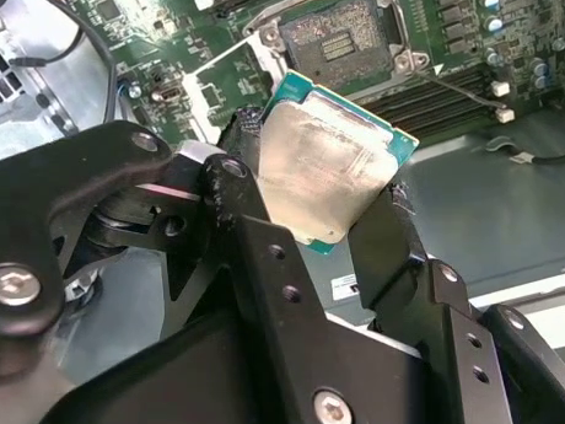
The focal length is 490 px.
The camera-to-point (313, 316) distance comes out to 7.7 cm.
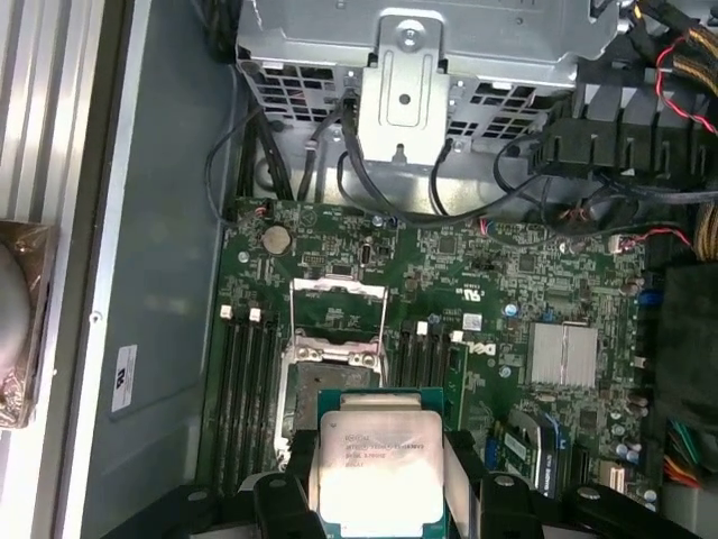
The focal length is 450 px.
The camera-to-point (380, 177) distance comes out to 34.0 cm.
